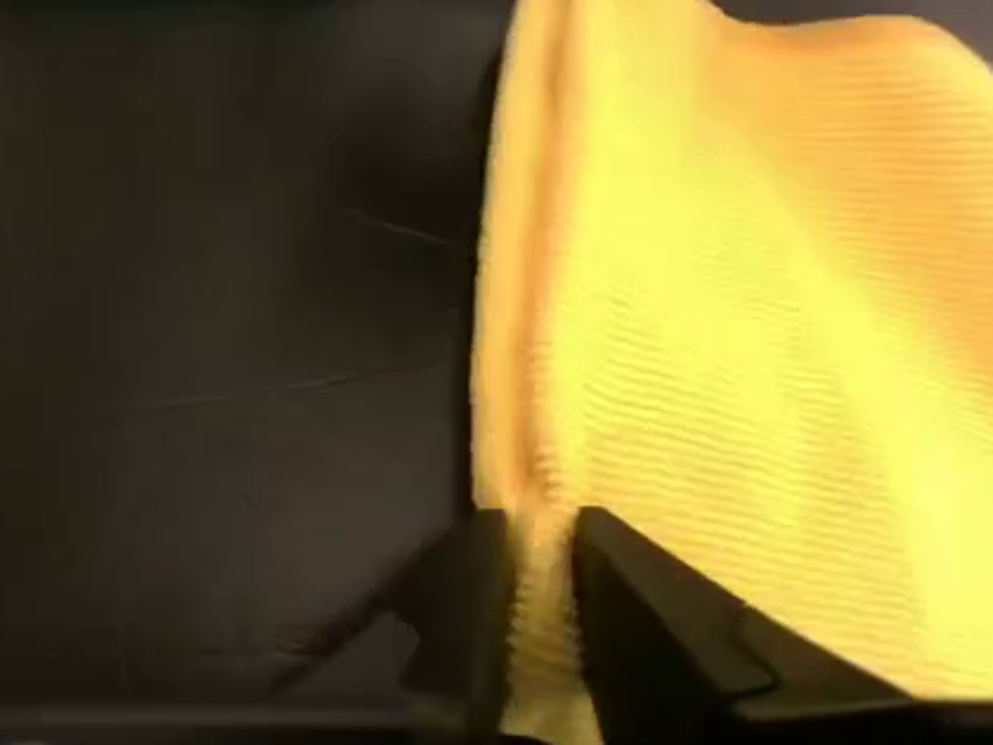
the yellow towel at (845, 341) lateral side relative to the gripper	Right.
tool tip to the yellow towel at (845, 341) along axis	0.04 m.
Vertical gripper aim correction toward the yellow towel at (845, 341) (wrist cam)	Up.
